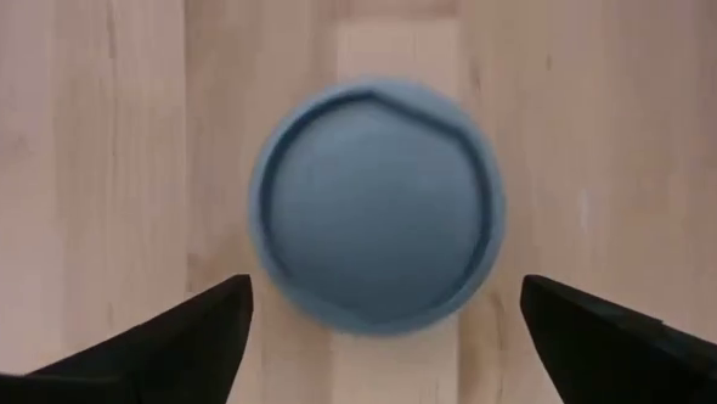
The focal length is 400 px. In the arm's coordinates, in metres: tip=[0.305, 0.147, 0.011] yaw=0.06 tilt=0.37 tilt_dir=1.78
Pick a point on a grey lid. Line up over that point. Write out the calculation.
Grey lid: pixel (378, 195)
Going straight down, the gripper lands at: (394, 288)
Offset right in the image ≈ -0.004 m
Offset up in the image ≈ 0.025 m
Image right, in the arm's axes = (cos(yaw), sin(yaw)) = (cos(0.06), sin(0.06)) = (0.998, 0.060)
Image up, in the arm's axes = (-sin(yaw), cos(yaw)) = (-0.060, 0.998)
Move = offset right × image right + offset up × image up = -0.004 × (0.998, 0.060) + 0.025 × (-0.060, 0.998) = (-0.005, 0.025) m
Goal = tip + move = (0.305, 0.147) + (-0.005, 0.025) = (0.300, 0.172) m
Distance to move = √((-0.005)² + 0.025²) = 0.025 m
Lined up to begin with (within 0.02 m)? 0.025 ≥ 0.02, so no
